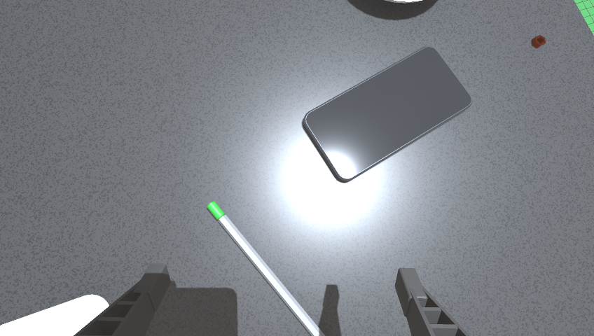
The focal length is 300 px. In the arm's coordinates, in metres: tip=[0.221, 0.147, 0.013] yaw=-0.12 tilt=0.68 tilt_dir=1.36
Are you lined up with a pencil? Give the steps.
Pencil: pixel (265, 270)
Spot straight below the gripper: (282, 255)
Error right in the image: about -0.012 m
Error up in the image: about -0.010 m
Image right, in the arm's axes = (cos(yaw), sin(yaw)) = (cos(-0.12), sin(-0.12)) = (0.993, -0.120)
Image up, in the arm's axes = (-sin(yaw), cos(yaw)) = (0.120, 0.993)
Move = error right * image right + error up * image up = -0.012 * (0.993, -0.120) + (-0.010) * (0.120, 0.993) = (-0.013, -0.008) m
New position = tip + move = (0.221, 0.147) + (-0.013, -0.008) = (0.208, 0.139) m
Distance to move = sqrt((-0.013)^2 + (-0.008)^2) = 0.015 m
Lined up (within 0.02 m)? 0.015 < 0.02, so yes
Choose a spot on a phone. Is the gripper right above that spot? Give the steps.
Phone: pixel (386, 113)
Spot straight below the gripper: (282, 255)
Error right in the image: about 0.087 m
Error up in the image: about 0.119 m
Image right, in the arm's axes = (cos(yaw), sin(yaw)) = (cos(-0.12), sin(-0.12)) = (0.993, -0.120)
Image up, in the arm's axes = (-sin(yaw), cos(yaw)) = (0.120, 0.993)
Move = error right * image right + error up * image up = 0.087 * (0.993, -0.120) + 0.119 * (0.120, 0.993) = (0.101, 0.108) m
New position = tip + move = (0.221, 0.147) + (0.101, 0.108) = (0.322, 0.255) m
Distance to move = sqrt(0.101^2 + 0.108^2) = 0.148 m
Lined up (within 0.02 m)? 0.148 >= 0.02, so no
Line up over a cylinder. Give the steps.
Cylinder: pixel (58, 318)
Spot straight below the gripper: (282, 255)
Error right in the image: about -0.132 m
Error up in the image: about -0.033 m
Image right, in the arm's axes = (cos(yaw), sin(yaw)) = (cos(-0.12), sin(-0.12)) = (0.993, -0.120)
Image up, in the arm's axes = (-sin(yaw), cos(yaw)) = (0.120, 0.993)
Move = error right * image right + error up * image up = -0.132 * (0.993, -0.120) + (-0.033) * (0.120, 0.993) = (-0.135, -0.017) m
New position = tip + move = (0.221, 0.147) + (-0.135, -0.017) = (0.086, 0.130) m
Distance to move = sqrt((-0.135)^2 + (-0.017)^2) = 0.136 m
Lined up before the move (within 0.02 m)? 0.136 >= 0.02, so no
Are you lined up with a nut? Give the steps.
Nut: pixel (540, 43)
Spot straight below the gripper: (282, 255)
Error right in the image: about 0.242 m
Error up in the image: about 0.196 m
Image right, in the arm's axes = (cos(yaw), sin(yaw)) = (cos(-0.12), sin(-0.12)) = (0.993, -0.120)
Image up, in the arm's axes = (-sin(yaw), cos(yaw)) = (0.120, 0.993)
Move = error right * image right + error up * image up = 0.242 * (0.993, -0.120) + 0.196 * (0.120, 0.993) = (0.264, 0.166) m
New position = tip + move = (0.221, 0.147) + (0.264, 0.166) = (0.485, 0.313) m
Distance to move = sqrt(0.264^2 + 0.166^2) = 0.312 m
Lined up (within 0.02 m)? 0.312 >= 0.02, so no
